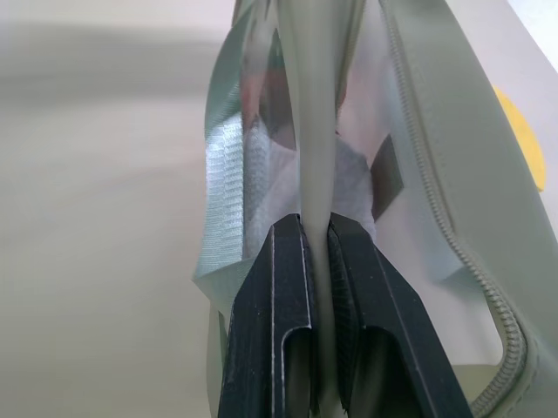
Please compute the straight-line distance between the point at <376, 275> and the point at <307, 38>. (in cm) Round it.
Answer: Approx. 6 cm.
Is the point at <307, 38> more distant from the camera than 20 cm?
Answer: Nope.
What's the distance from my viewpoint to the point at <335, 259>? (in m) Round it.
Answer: Approx. 0.07 m.
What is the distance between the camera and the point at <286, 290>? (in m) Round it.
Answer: Approx. 0.06 m.
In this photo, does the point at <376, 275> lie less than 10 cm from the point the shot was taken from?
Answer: Yep.
